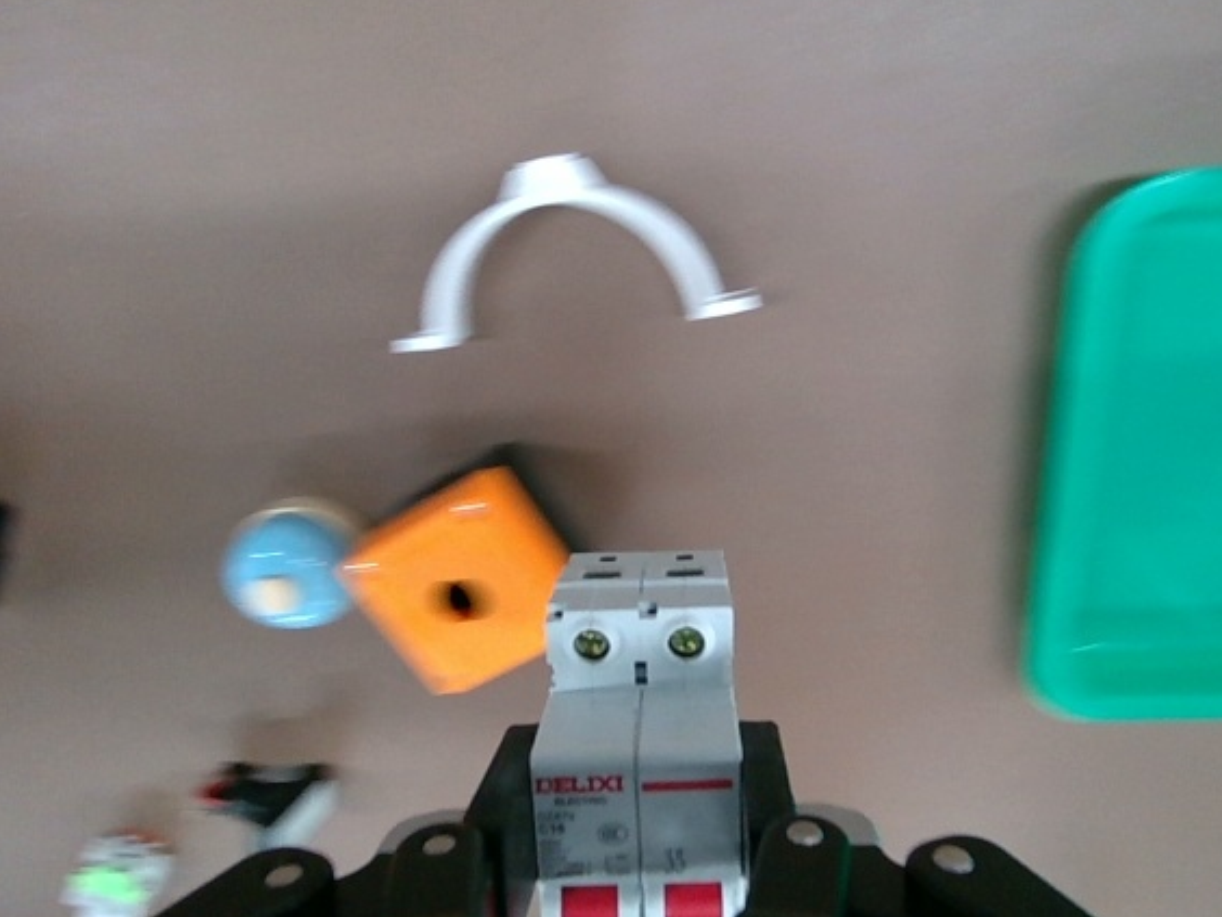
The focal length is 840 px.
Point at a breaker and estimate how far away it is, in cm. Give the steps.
Location: (635, 751)
Edge pixels: (532, 768), (740, 757)
Size in pixels = √((740 - 532)² + (768 - 757)²) = 208 px
Physical size ≈ 3.5 cm
Distance = focal length × physical size / size in pixels = 840 × 3.5 / 208 = 14.1 cm
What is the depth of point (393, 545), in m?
0.353
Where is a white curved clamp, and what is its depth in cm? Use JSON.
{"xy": [564, 181], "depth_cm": 34.0}
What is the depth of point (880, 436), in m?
0.391
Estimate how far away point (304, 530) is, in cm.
39.3
